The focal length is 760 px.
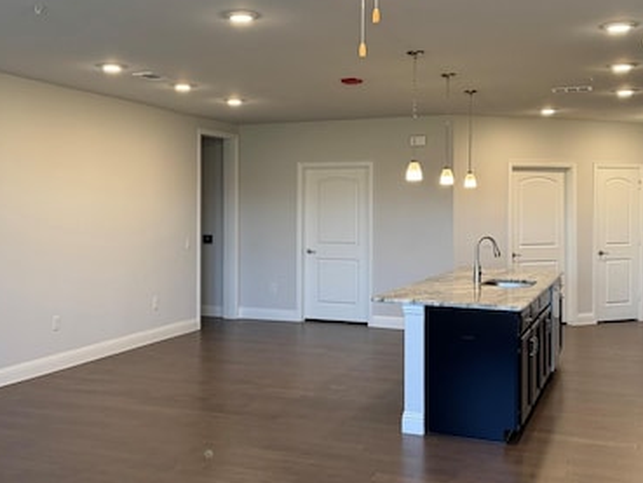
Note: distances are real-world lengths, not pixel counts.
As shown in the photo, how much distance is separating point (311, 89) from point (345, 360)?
8.50 feet

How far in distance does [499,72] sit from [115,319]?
4.36 metres

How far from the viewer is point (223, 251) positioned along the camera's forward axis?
10.1 meters

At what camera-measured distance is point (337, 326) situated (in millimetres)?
9402

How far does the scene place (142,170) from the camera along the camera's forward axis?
7.95m

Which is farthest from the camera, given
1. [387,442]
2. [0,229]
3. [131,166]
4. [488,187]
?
[488,187]

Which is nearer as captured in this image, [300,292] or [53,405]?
[53,405]

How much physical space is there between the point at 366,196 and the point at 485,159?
148 cm

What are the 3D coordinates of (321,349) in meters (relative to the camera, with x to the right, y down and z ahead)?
(-0.01, 1.11, 7.96)

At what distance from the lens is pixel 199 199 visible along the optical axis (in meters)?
9.08

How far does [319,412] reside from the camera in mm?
5525

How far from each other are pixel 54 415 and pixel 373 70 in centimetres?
355

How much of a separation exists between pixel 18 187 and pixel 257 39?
8.78 feet

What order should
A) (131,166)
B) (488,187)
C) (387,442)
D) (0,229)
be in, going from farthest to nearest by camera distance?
(488,187) → (131,166) → (0,229) → (387,442)

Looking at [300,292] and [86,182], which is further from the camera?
[300,292]

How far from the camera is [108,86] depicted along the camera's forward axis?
676 centimetres

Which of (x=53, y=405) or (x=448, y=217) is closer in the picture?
(x=53, y=405)

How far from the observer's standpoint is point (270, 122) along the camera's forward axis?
31.9ft

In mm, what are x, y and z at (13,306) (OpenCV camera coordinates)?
(-2579, 538, 6302)

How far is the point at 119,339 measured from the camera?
767 cm

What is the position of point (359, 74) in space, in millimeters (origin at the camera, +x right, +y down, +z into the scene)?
(313, -1377, 6243)

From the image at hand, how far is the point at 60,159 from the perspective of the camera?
675 cm

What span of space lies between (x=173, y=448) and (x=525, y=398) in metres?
2.28
